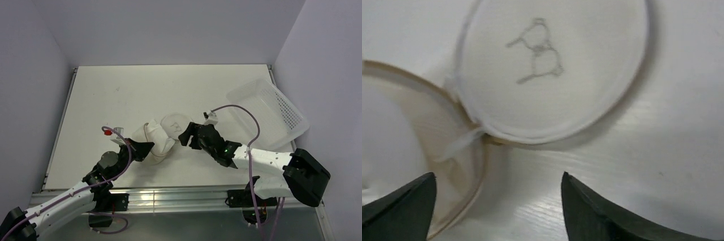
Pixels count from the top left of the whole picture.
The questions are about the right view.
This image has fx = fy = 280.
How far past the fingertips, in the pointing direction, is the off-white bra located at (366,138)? approximately 31mm
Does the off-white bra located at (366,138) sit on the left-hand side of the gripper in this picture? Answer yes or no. yes
